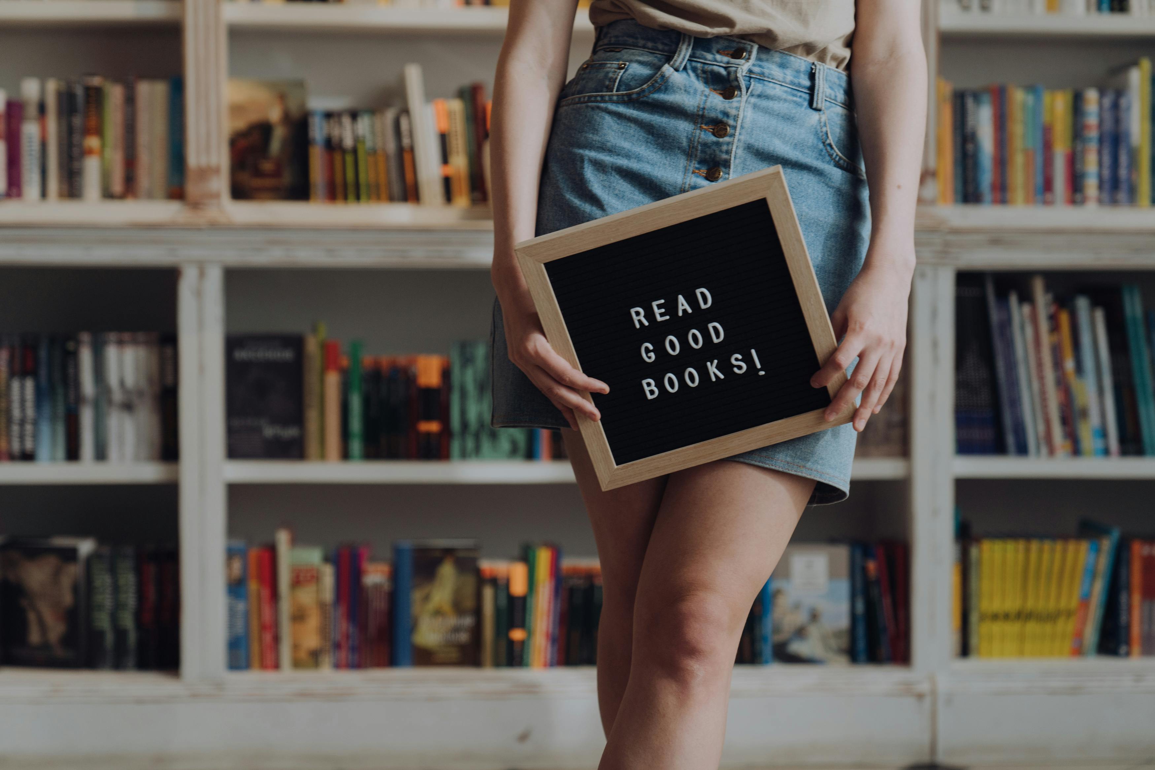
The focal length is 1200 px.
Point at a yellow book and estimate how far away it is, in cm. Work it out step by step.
Position in the image: (1145, 134)
Endpoints: (1143, 204), (1145, 57)
Apparent size = √((1145 − 1143)² + (204 − 57)²) = 147 px
Actual size ≈ 24.7 cm
Depth = focal length × actual size ÷ apparent size = 1200 × 24.7 ÷ 147 = 201.6 cm
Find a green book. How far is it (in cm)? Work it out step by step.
Position in the image: (355, 403)
Endpoints: (353, 340), (356, 458)
Apparent size = √((356 − 353)² + (458 − 340)²) = 118 px
Actual size ≈ 19.6 cm
Depth = focal length × actual size ÷ apparent size = 1200 × 19.6 ÷ 118 = 199.3 cm
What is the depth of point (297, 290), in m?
2.209
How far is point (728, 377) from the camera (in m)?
1.143
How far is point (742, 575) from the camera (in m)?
1.145
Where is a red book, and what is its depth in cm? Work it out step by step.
Position in the image: (268, 610)
Endpoints: (267, 546), (272, 670)
Apparent size = √((272 − 267)² + (670 − 546)²) = 124 px
Actual size ≈ 20.0 cm
Depth = focal length × actual size ÷ apparent size = 1200 × 20.0 ÷ 124 = 193.5 cm
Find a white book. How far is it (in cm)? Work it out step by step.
Position in the image: (1022, 373)
Endpoints: (1012, 291), (1034, 456)
Apparent size = √((1034 − 1012)² + (456 − 291)²) = 166 px
Actual size ≈ 27.5 cm
Depth = focal length × actual size ÷ apparent size = 1200 × 27.5 ÷ 166 = 198.8 cm
